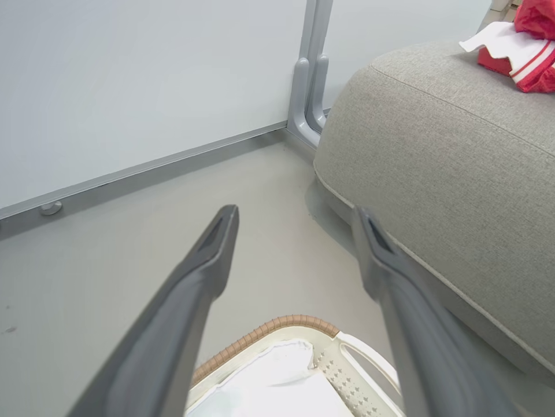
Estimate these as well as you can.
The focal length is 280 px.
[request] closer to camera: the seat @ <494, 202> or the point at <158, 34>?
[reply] The seat @ <494, 202>.
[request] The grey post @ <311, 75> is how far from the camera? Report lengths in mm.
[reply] Approximately 686 mm.
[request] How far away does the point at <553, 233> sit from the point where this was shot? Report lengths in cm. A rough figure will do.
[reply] Approximately 28 cm.
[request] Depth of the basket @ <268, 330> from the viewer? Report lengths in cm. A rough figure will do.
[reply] Approximately 30 cm.
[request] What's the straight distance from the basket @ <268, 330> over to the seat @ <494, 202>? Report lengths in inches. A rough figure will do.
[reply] Approximately 11 in.
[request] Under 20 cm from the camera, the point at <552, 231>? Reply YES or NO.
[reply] NO.
